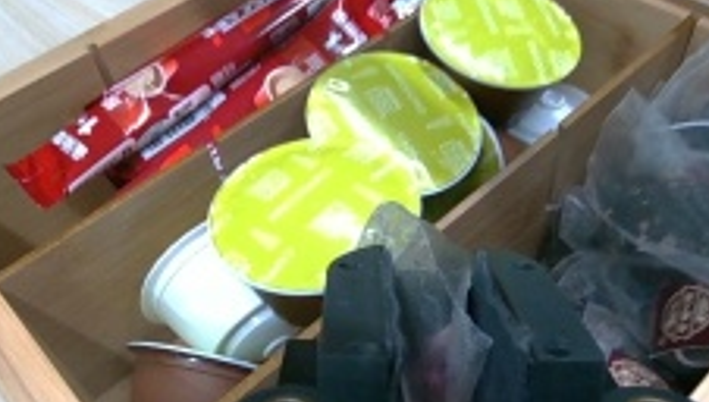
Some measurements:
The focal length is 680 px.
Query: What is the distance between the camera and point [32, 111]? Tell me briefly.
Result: Roughly 0.228 meters.
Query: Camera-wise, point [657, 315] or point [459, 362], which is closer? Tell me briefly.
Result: Point [459, 362] is closer.
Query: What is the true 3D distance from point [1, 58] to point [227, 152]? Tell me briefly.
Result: Roughly 0.233 meters in a straight line.
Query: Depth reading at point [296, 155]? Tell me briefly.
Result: Estimated at 0.184 meters.
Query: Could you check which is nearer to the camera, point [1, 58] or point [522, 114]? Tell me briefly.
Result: Point [522, 114] is the nearer one.
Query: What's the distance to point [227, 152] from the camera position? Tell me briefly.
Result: Approximately 0.201 meters.
